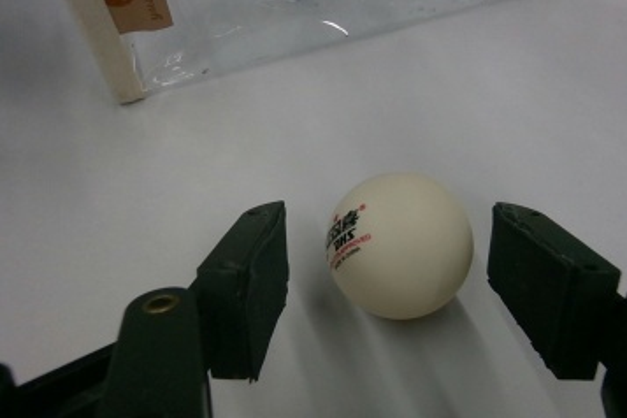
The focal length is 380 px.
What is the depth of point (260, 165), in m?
0.139
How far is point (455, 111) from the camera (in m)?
0.156
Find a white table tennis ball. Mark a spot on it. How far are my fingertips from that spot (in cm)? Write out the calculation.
Where the fingertips would meet: pixel (387, 229), depth: about 11.2 cm
White table tennis ball: pixel (401, 245), depth: about 8.8 cm
Ahead = object depth - fingertip depth = 8.8 - 11.2 = -2.4 cm
Right of the fingertips: about 0.1 cm
Down from the fingertips: about 0.2 cm
Distance = sqrt(ahead^2 + right^2 + down^2) = sqrt((-2.4)^2 + 0.1^2 + 0.2^2) = 2.4 cm
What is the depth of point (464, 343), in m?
0.113
